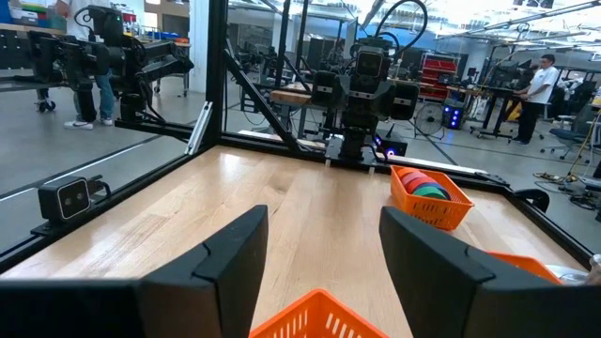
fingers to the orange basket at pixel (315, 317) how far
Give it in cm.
About 18.2 centimeters.
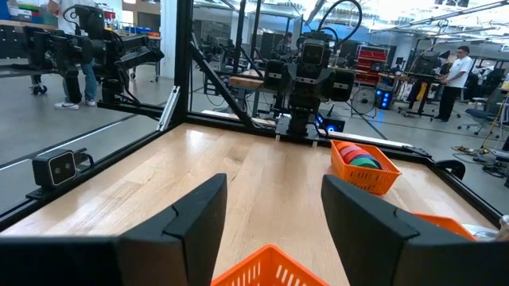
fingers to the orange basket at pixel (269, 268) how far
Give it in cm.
About 18.3 centimeters.
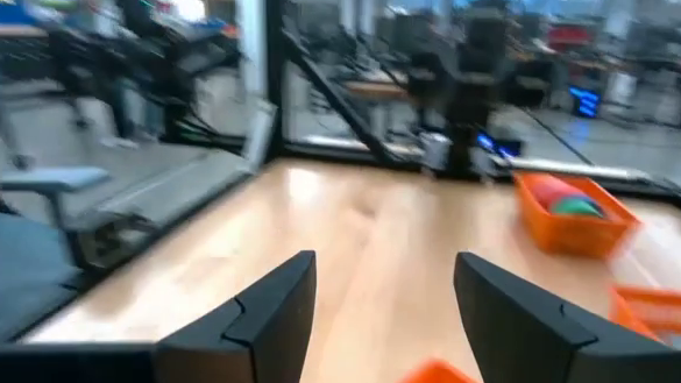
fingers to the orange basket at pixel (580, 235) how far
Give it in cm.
About 41.9 centimeters.
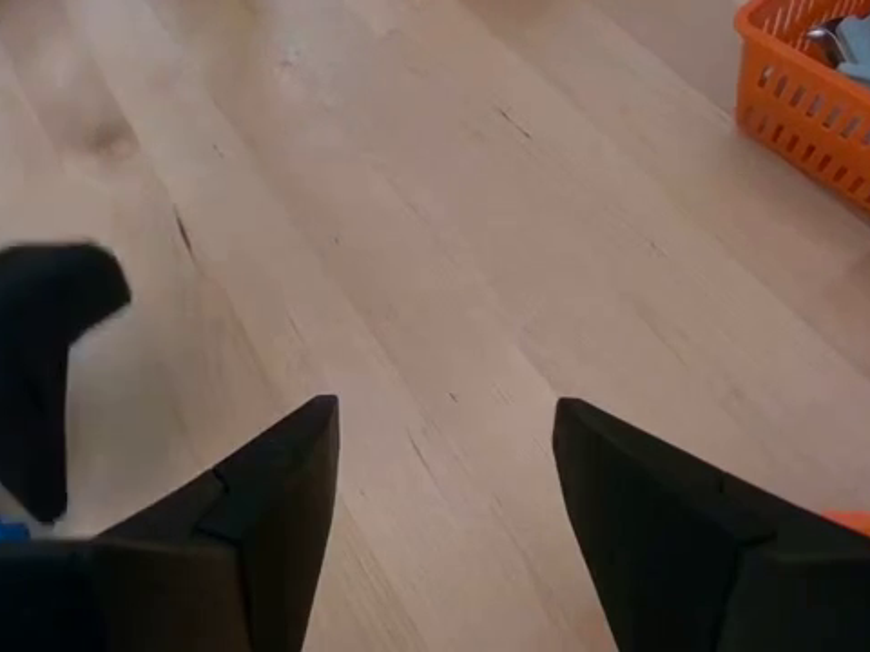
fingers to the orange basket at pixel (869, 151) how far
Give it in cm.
About 20.6 centimeters.
